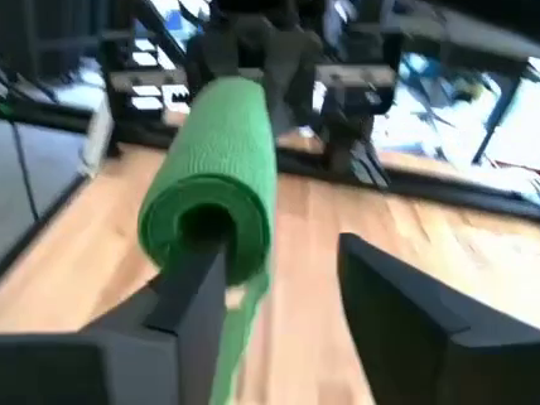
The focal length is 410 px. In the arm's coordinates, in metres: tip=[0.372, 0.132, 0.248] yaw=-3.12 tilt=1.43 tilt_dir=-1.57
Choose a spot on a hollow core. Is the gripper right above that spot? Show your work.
Hollow core: at (202, 223)
Spot straight below the gripper: below the image
Error right in the image ≈ -0.023 m
Error up in the image ≈ 0.001 m
Image right, in the arm's axes = (cos(yaw), sin(yaw)) = (cos(-3.12), sin(-3.12)) = (-1.000, -0.022)
Image up, in the arm's axes = (-sin(yaw), cos(yaw)) = (0.022, -1.000)
Move = error right · image right + error up · image up = -0.023 · (-1.000, -0.022) + 0.001 · (0.022, -1.000) = (0.023, 0.000) m
New position = tip + move = (0.372, 0.132) + (0.023, 0.000) = (0.395, 0.132) m
Distance to move = √(0.023² + 0.000²) = 0.023 m
Lined up (within 0.02 m)? 0.023 ≥ 0.02, so no
